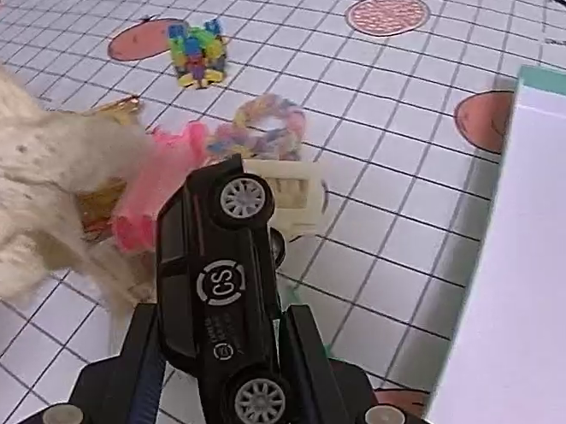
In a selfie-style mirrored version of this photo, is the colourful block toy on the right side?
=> yes
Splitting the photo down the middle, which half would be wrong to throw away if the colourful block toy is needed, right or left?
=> left
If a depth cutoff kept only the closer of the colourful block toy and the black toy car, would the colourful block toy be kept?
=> no
